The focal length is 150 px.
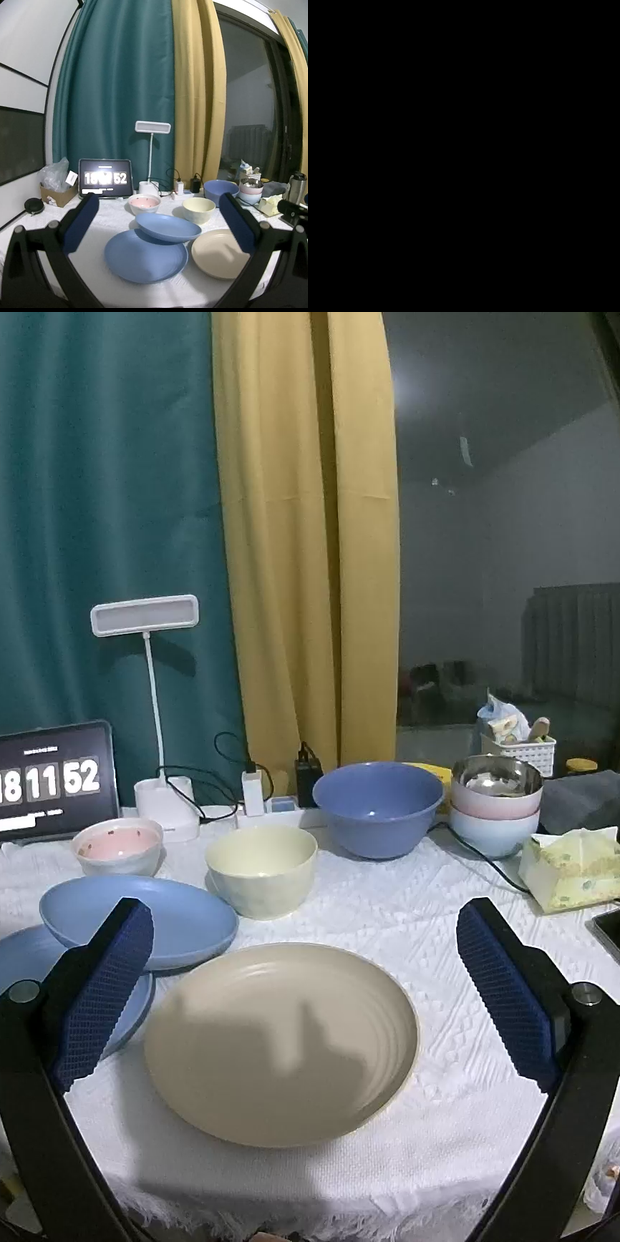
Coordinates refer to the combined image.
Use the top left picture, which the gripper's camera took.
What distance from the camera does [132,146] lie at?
2.253 ft

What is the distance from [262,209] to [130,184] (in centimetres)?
59.4

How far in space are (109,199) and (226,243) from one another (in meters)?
0.497

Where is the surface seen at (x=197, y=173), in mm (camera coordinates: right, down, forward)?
(203, 91, 662)

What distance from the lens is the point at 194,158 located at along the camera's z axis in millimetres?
720

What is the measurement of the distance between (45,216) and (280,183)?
3.416 feet

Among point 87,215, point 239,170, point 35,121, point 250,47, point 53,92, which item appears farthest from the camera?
point 250,47

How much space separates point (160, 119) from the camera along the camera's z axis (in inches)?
28.09

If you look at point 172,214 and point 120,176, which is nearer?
point 172,214

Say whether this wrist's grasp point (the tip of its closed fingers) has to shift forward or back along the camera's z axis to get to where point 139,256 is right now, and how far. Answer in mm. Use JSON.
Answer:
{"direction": "forward", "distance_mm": 153}

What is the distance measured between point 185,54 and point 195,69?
10.0 cm

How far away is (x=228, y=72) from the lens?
0.949 meters

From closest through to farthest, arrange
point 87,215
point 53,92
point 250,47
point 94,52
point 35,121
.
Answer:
point 87,215
point 35,121
point 53,92
point 94,52
point 250,47

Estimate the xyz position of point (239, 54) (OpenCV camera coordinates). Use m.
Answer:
(0.785, -0.916, 0.934)

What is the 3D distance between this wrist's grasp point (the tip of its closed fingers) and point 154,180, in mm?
605

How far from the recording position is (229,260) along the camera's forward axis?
0.817 feet

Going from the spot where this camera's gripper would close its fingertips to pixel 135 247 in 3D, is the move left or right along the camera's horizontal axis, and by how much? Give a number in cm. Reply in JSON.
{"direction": "left", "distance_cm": 5.1}

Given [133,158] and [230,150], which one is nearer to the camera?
[133,158]

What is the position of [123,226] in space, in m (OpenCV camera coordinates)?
(-0.098, 0.232, 0.416)

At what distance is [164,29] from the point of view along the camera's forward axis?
1.977 ft

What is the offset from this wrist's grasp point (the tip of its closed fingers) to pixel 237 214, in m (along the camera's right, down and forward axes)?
(0.051, 0.006, -0.053)

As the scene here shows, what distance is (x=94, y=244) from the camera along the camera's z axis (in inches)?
12.20

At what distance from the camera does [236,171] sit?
999 millimetres

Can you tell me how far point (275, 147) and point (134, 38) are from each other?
152.0cm

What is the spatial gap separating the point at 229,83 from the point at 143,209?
112.0 cm

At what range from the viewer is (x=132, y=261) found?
26.5 cm

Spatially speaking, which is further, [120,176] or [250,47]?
[250,47]
